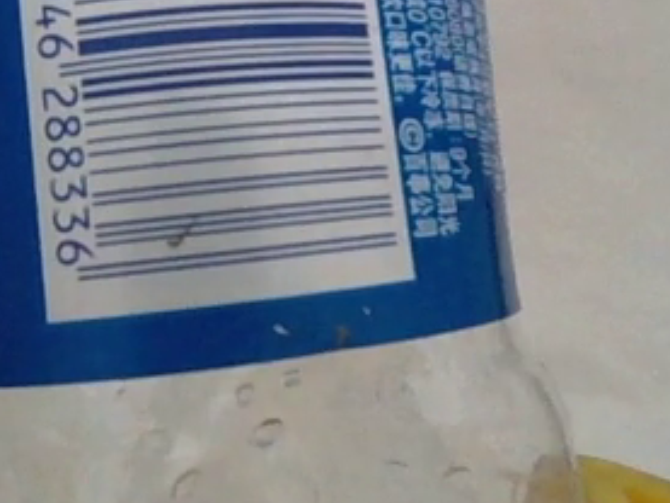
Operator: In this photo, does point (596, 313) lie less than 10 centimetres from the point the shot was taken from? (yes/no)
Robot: No
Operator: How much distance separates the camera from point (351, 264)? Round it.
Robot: Roughly 7 centimetres
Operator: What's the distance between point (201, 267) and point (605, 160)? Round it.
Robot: Roughly 25 centimetres
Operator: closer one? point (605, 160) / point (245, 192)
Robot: Point (245, 192)
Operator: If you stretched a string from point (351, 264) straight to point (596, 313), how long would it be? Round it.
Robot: Roughly 22 centimetres
